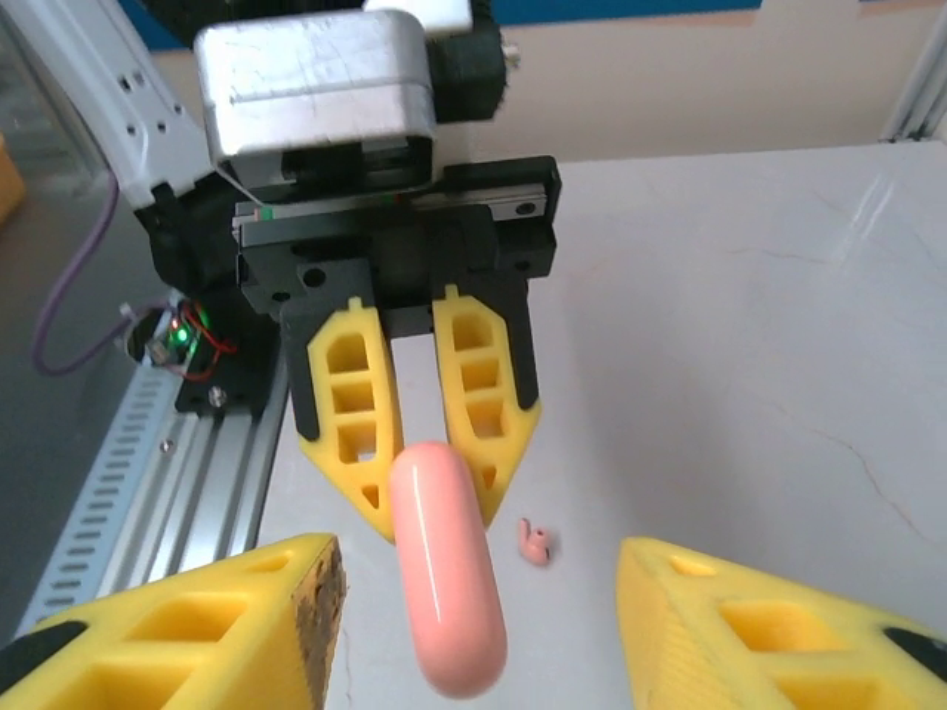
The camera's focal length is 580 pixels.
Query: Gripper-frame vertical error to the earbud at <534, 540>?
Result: down by 18.7 cm
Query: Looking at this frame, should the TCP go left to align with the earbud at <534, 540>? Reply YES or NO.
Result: NO
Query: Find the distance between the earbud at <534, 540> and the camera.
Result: 35.2 cm
